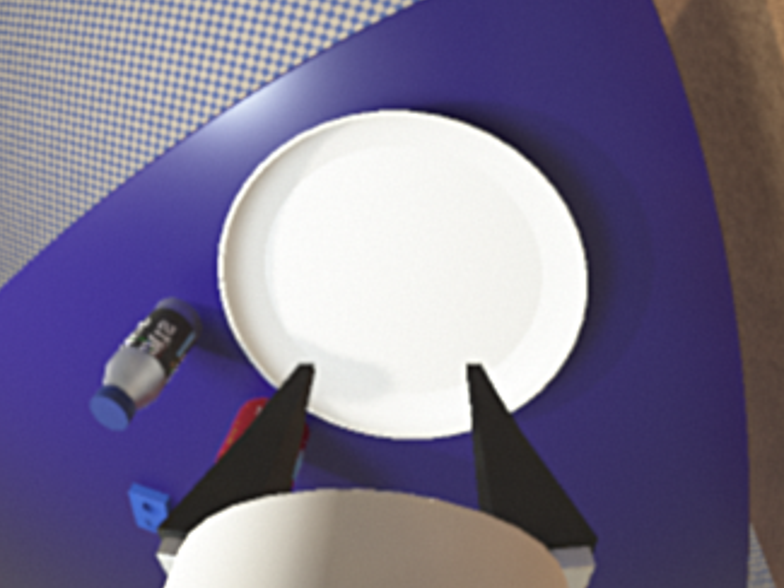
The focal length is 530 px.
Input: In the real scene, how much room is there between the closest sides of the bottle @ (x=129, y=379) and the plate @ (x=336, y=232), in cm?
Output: 4.5
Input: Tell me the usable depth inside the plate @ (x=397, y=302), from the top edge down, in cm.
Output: 2.3
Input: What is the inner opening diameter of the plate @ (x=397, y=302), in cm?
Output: 24.1
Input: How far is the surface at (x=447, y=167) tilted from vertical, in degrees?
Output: 88
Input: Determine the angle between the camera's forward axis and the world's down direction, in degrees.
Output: 30
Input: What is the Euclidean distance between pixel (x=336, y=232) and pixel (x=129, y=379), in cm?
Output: 17.1
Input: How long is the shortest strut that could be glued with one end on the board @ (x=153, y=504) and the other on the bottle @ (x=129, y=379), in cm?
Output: 23.5
